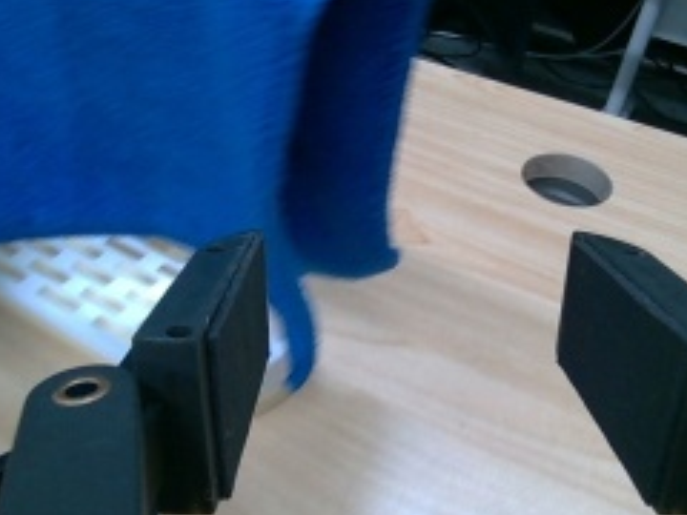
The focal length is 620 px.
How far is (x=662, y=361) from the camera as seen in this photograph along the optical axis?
0.076 m

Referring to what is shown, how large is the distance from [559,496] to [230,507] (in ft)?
0.362

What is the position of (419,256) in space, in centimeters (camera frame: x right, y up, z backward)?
(3.6, 0.1, -29.3)

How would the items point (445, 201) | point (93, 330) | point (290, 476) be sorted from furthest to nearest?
point (445, 201)
point (93, 330)
point (290, 476)

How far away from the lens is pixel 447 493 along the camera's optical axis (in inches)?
8.23

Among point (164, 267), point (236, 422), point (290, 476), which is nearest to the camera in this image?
point (236, 422)

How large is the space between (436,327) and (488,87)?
21.8cm

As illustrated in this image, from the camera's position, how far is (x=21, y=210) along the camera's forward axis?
212 millimetres

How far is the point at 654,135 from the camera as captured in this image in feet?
1.227

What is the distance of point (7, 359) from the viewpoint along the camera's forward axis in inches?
9.70

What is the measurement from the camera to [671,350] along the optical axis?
7.4 cm

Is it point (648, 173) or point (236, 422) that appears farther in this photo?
point (648, 173)

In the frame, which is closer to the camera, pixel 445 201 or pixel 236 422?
pixel 236 422

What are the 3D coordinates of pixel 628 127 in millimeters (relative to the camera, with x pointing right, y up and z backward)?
(178, 81, -380)

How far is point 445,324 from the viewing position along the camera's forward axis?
26.2 cm

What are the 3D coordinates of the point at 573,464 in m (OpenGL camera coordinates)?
(0.082, -0.074, -0.217)

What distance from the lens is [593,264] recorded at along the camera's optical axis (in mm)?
94

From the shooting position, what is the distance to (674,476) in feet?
0.250

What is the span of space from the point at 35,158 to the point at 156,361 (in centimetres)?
15.8

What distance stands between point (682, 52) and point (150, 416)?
6.482 feet

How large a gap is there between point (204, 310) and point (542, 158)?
31.3cm

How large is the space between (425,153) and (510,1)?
1.305 metres
